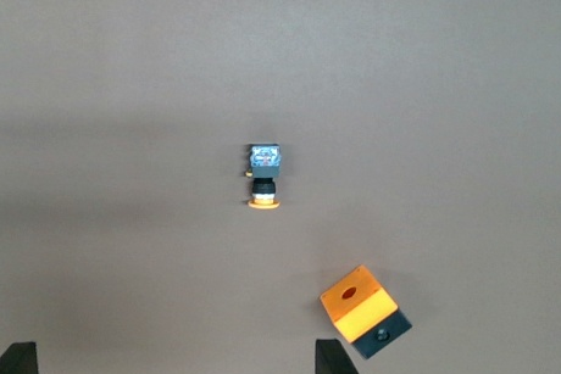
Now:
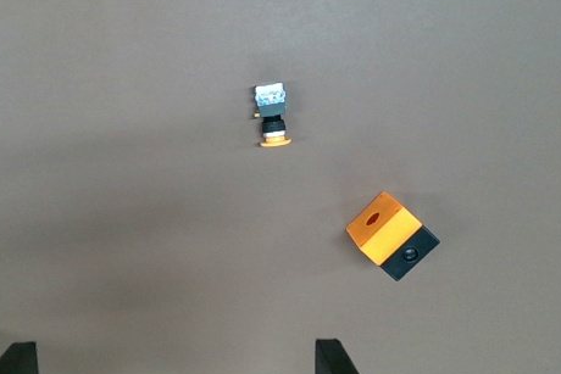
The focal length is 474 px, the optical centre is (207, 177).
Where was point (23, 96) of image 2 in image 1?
[9, 119]
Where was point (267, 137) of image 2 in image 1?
[256, 198]
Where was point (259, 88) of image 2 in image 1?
[255, 148]
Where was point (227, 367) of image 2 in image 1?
out of view
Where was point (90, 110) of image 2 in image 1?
[78, 143]
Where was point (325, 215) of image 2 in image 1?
[301, 280]
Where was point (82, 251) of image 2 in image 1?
[46, 286]
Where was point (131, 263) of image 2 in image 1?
[96, 305]
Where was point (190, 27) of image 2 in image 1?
[194, 76]
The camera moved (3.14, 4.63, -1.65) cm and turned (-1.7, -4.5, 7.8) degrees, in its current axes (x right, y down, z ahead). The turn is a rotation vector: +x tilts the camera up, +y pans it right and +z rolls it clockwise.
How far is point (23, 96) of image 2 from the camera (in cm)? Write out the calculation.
In image 1: (9, 119)
Lens distortion: small
Without the rotation = (9, 119) rotated by (1.7, 4.5, -7.8) degrees = (44, 131)
Shift in y = 131 − 96 = 35 px
Pixels from centre = 131 − 177 = -46 px
Depth = (focal length × move down − pixels from centre × move ahead) ÷ shift = (474 × 4.63 − (-46) × (-1.65)) ÷ 35 = (2194.62 − 75.9) ÷ 35 = 2118.72 ÷ 35 = 60.5 cm
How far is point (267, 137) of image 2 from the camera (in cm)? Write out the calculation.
In image 1: (256, 198)
Lens distortion: small
Without the rotation = (256, 198) rotated by (1.7, 4.5, -7.8) degrees = (295, 175)
Shift in y = 175 − 137 = 38 px
Pixels from centre = 175 − 177 = -2 px
Depth = (focal length × move down − pixels from centre × move ahead) ÷ shift = (474 × 4.63 − (-2) × (-1.65)) ÷ 38 = (2194.62 − 3.3) ÷ 38 = 2191.32 ÷ 38 = 57.7 cm
